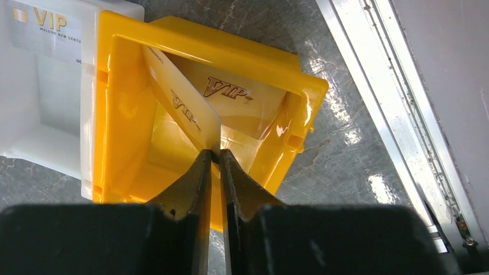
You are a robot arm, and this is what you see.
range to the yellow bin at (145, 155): 0.26 m.
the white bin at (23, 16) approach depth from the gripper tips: 0.11 m.
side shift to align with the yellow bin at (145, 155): Left: 0.07 m.
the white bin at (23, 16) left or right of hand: Left.
